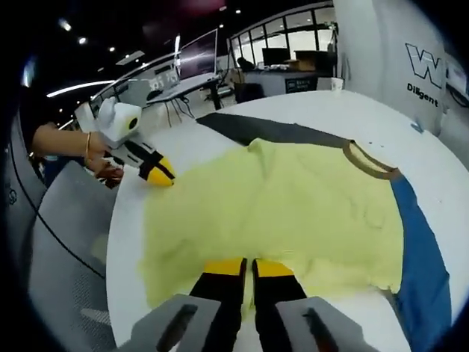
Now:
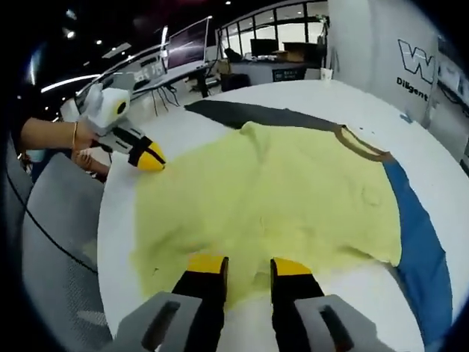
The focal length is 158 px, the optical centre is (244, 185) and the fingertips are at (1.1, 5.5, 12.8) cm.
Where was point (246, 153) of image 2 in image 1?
[252, 170]
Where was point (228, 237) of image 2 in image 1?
[230, 254]
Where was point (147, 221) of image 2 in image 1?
[155, 234]
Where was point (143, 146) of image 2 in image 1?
[153, 162]
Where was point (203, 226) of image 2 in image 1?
[208, 240]
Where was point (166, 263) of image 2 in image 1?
[171, 275]
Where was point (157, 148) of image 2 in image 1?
[168, 163]
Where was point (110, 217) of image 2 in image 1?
[120, 226]
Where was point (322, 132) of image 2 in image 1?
[329, 149]
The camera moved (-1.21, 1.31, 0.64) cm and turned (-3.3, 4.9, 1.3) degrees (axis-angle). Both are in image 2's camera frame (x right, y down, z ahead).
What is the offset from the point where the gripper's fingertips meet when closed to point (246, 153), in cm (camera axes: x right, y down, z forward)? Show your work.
In image 1: (252, 170)
Lens distortion: small
Corrected for the turn = (252, 170) rotated by (3.3, -4.9, -1.3) degrees = (238, 161)
Parallax in x = 238 − 246 = -8 px, too small to triangulate
Estimated depth ≈ 25.1 cm
Right of the camera = (x − centre x) × depth ÷ focal length = (246 − 244) × 25.1 ÷ 158 = 0.3 cm
Down from the camera = (y − centre y) × depth ÷ focal length = (153 − 185) × 25.1 ÷ 158 = -5.1 cm
From the fingertips = (right, down, depth) − fingertips = (0.3, -5.1, 25.1) − (1.1, 5.5, 12.8) = (-0.8, -10.6, 12.3) cm
Between the fingers? no
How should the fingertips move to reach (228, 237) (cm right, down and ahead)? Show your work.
In image 1: (230, 254)
Lens distortion: too large to triangulate
Estimated depth ≈ 16.0 cm
Right of the camera ≈ -1.6 cm
Down from the camera ≈ 5.5 cm
From the fingertips = (right, down, depth) − fingertips = (-1.6, 5.5, 16.0) − (1.1, 5.5, 12.8) = (-2.7, 0.0, 3.2) cm
Between the fingers? no
